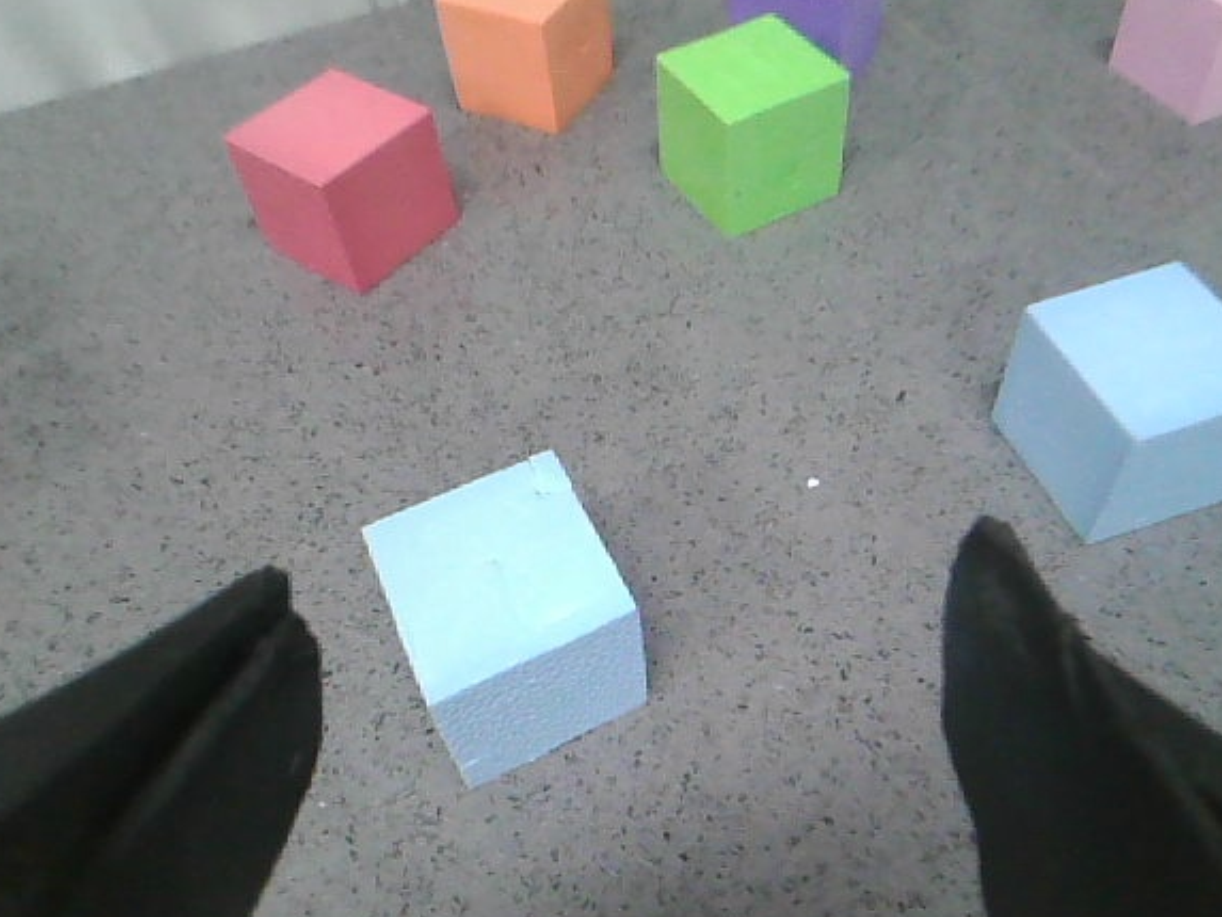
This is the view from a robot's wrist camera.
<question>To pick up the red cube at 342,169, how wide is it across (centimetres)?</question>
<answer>9.0 centimetres.</answer>
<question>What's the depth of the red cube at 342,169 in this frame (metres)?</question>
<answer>0.411 metres.</answer>
